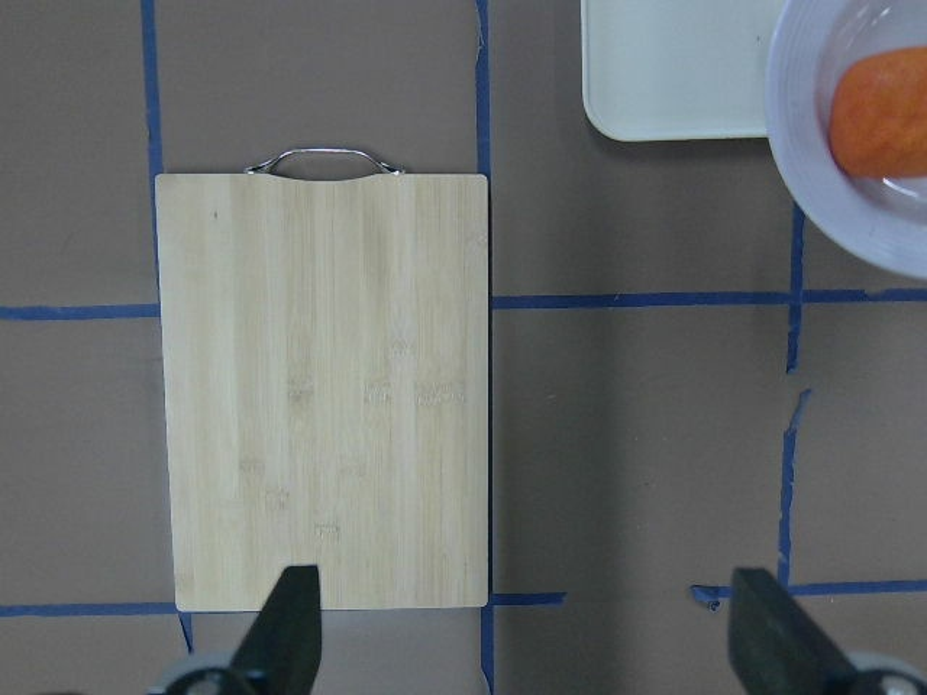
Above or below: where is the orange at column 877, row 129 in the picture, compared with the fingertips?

Above

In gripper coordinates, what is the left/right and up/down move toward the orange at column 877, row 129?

19.7 centimeters right; 14.9 centimeters up

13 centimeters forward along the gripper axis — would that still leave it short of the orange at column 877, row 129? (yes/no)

Yes

